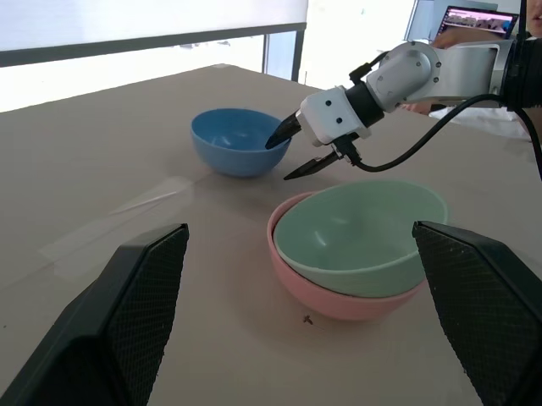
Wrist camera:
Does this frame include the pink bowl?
Yes

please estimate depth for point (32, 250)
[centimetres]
32.1 centimetres

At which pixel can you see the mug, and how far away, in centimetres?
Not in this picture

